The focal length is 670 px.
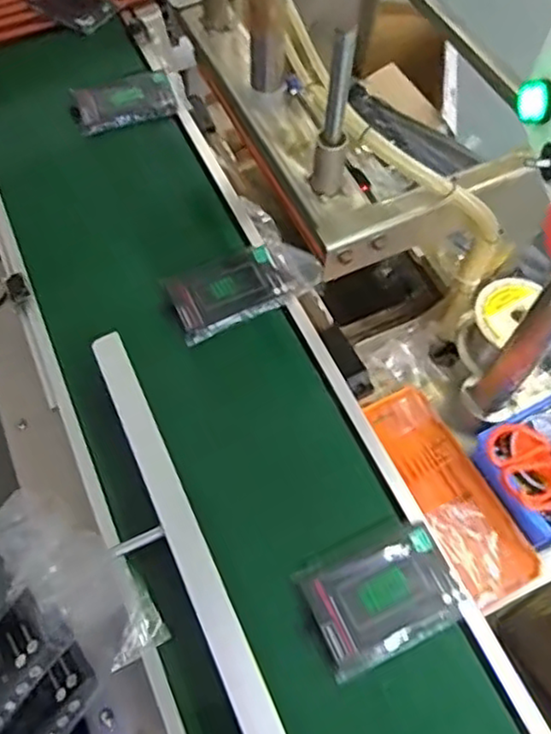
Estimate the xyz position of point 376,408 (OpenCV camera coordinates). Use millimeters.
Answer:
(118, 44, 822)

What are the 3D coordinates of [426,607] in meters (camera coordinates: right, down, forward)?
(0.133, 0.212, 0.644)

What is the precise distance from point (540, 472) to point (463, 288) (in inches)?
8.27

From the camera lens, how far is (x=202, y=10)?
71.1 centimetres

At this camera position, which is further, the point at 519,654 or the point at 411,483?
the point at 519,654

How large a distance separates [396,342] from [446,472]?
162 millimetres

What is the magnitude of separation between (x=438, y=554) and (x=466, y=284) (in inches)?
11.51

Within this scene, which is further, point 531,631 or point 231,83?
point 531,631

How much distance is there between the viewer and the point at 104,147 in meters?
0.878

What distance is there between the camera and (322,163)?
595 mm

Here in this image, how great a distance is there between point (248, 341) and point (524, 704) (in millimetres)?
421

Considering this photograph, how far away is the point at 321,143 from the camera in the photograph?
568mm

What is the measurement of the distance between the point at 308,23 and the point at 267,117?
0.281 metres

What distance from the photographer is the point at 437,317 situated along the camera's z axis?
84.6cm

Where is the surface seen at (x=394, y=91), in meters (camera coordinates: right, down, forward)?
(0.280, -0.658, 1.555)

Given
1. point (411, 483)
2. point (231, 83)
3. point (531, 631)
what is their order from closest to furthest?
point (231, 83)
point (411, 483)
point (531, 631)

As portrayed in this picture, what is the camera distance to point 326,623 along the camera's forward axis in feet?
2.079

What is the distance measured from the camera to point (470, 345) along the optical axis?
0.866 metres

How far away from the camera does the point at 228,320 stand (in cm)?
75.9

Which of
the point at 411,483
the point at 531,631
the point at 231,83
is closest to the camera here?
the point at 231,83

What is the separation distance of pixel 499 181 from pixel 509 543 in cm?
37.7

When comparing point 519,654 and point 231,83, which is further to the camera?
point 519,654

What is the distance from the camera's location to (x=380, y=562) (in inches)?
25.85
